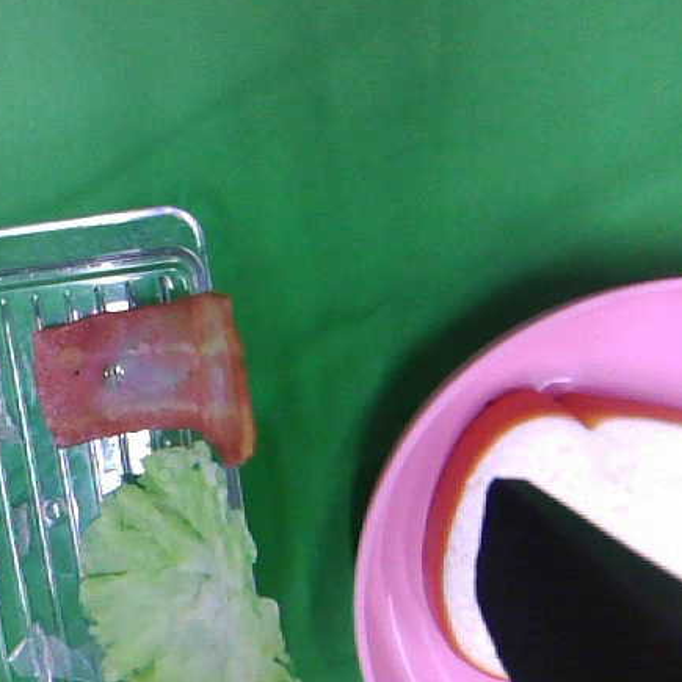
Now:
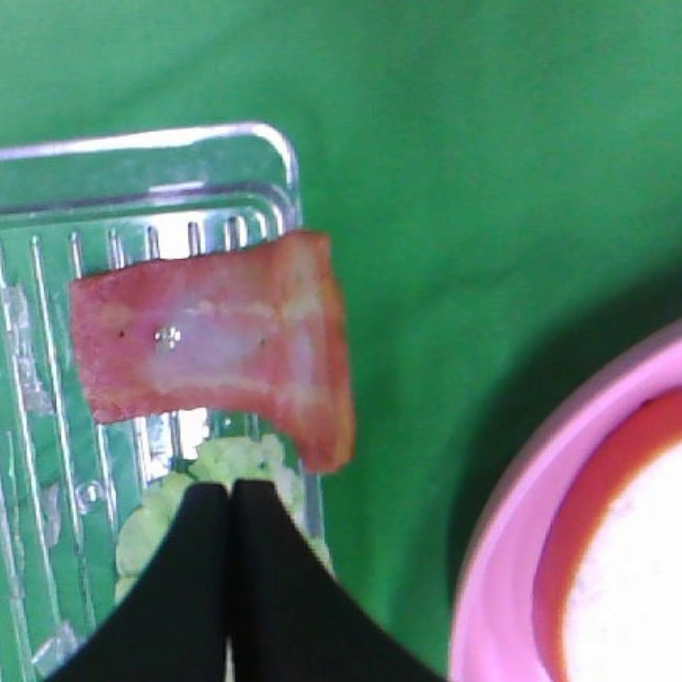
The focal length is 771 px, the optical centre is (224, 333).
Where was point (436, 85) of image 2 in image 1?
[309, 172]
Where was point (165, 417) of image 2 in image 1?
[115, 440]
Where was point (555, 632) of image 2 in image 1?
[439, 591]
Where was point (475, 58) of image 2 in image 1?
[336, 152]
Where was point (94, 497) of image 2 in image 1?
[58, 512]
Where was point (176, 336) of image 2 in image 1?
[121, 372]
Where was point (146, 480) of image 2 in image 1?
[102, 494]
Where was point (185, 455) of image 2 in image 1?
[134, 470]
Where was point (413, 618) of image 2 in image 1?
[325, 595]
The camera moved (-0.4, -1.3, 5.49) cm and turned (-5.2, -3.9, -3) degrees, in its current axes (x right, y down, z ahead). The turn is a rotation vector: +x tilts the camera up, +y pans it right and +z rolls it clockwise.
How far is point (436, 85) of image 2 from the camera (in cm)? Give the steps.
Same point in image 1: (309, 172)
Lens distortion: small
With the camera's turn undone = (309, 172) rotated by (5.2, 3.9, 3) degrees = (376, 102)
Shift in x = 376 - 436 = -60 px
Pixels from centre = 376 - 224 = 152 px
Depth = (focal length × move right - pixels from centre × move ahead) / shift = (771 × (-0.4) - 152 × 5.49) / (-60) = (-308.4 - 834.48) / (-60) = -1142.88 / (-60) = 19.0 cm
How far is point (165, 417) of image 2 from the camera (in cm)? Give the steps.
Same point in image 1: (115, 440)
Lens distortion: small
With the camera's turn undone = (115, 440) rotated by (5.2, 3.9, 3) degrees = (165, 364)
Shift in y = 364 - 417 = -53 px
Pixels from centre = 364 - 333 = 31 px
Depth = (focal length × move down - pixels from centre × move ahead) / shift = (771 × (-1.3) - 31 × 5.49) / (-53) = (-1002.3 - 170.19) / (-53) = -1172.49 / (-53) = 22.1 cm
